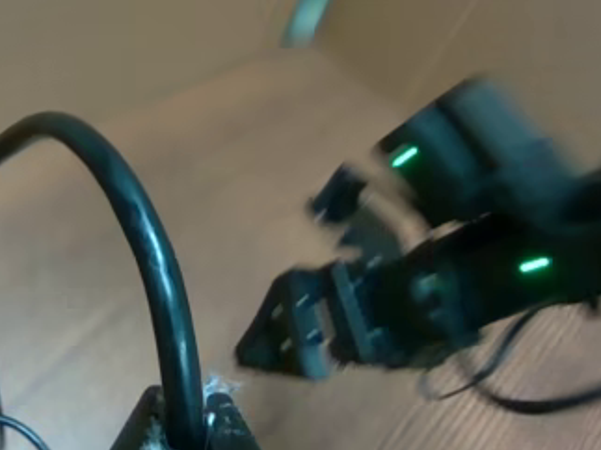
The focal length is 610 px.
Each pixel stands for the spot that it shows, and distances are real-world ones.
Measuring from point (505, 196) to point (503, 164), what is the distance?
0.016 meters

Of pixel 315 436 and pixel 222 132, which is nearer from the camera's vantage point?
pixel 315 436

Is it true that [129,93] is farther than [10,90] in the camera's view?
Yes

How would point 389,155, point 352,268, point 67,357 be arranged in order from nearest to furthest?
1. point 389,155
2. point 352,268
3. point 67,357

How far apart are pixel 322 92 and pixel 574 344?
521 mm

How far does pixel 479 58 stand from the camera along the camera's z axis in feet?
3.043

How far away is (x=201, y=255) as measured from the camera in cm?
73.4

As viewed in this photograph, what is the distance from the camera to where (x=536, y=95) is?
0.900 m

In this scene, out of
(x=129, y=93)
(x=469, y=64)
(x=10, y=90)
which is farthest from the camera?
(x=469, y=64)

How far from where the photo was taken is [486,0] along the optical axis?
884mm

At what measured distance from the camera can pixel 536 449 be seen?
2.466 ft

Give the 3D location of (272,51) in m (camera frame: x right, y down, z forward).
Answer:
(-0.051, -0.302, 1.047)

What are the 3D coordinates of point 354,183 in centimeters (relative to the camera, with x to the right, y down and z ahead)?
(3.5, -2.9, 43.4)

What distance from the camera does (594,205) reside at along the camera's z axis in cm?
29.5

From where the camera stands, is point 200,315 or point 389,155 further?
point 200,315

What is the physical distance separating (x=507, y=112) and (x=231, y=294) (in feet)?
1.452

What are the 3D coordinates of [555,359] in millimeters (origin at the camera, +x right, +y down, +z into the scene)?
(321, 173, 846)

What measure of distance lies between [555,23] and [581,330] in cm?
41.2

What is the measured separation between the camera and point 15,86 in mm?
649

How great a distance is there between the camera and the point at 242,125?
90.7 cm

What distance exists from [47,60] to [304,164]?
39.6 centimetres

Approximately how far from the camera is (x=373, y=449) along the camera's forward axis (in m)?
0.669

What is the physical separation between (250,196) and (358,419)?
315mm
